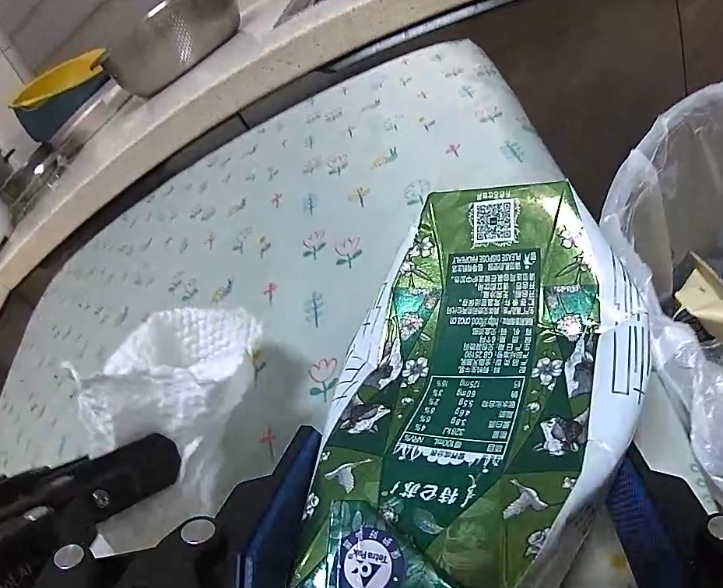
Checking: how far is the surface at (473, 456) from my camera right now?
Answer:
Somewhere near 93 millimetres.
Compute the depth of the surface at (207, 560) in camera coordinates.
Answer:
The surface at (207, 560) sits about 73 millimetres away.
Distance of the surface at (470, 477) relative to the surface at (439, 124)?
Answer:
Estimated: 266 millimetres.
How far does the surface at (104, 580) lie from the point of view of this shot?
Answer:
Depth: 71 millimetres.
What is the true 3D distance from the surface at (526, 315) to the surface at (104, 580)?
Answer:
It's about 111 millimetres.
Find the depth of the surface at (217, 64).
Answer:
It's 538 millimetres away.
